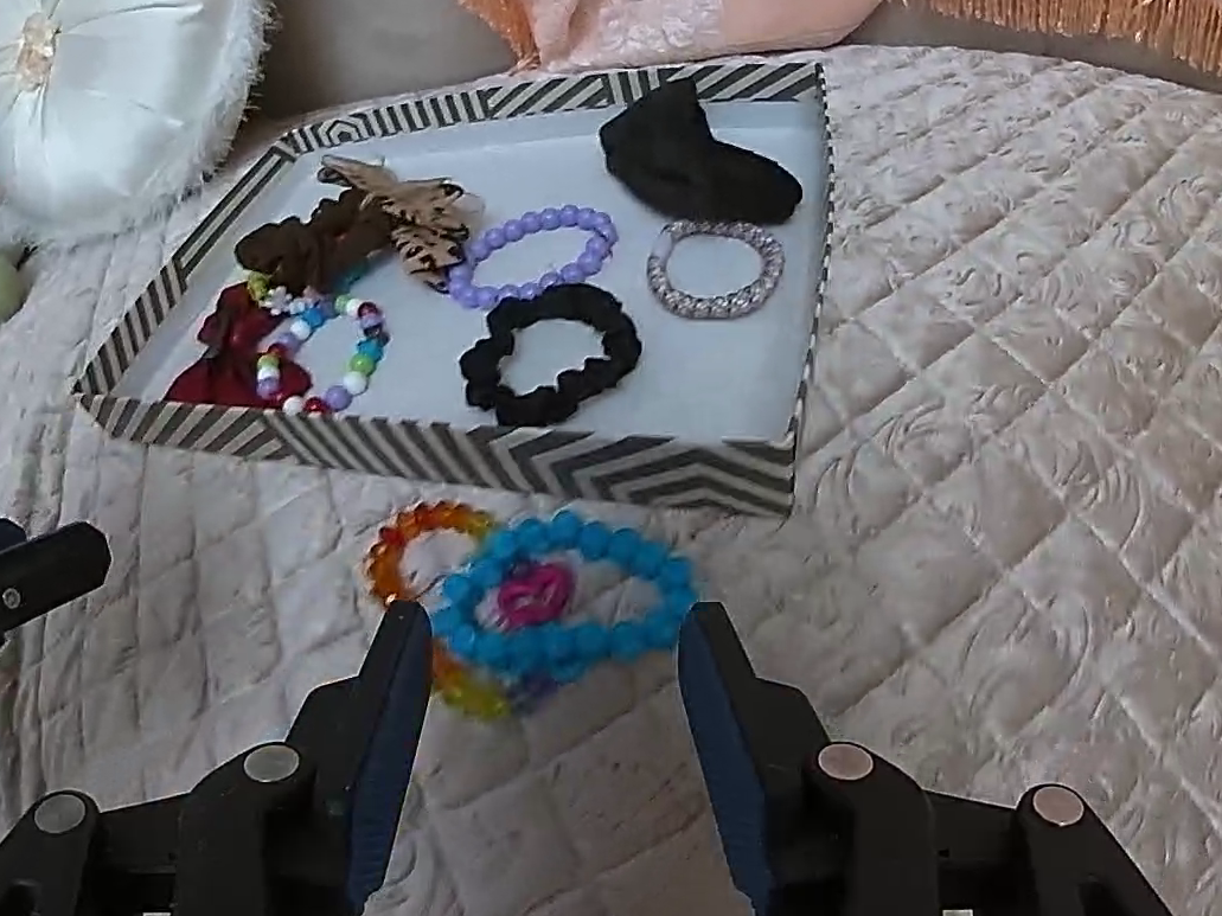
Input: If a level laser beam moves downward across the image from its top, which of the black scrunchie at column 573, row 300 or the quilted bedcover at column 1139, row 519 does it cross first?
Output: the black scrunchie
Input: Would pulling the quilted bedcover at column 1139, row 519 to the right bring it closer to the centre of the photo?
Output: no
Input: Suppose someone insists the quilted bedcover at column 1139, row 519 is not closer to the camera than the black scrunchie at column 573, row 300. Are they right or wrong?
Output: wrong
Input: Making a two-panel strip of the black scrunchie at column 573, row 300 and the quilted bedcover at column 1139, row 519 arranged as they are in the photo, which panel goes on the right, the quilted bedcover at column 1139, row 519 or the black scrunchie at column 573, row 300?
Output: the quilted bedcover
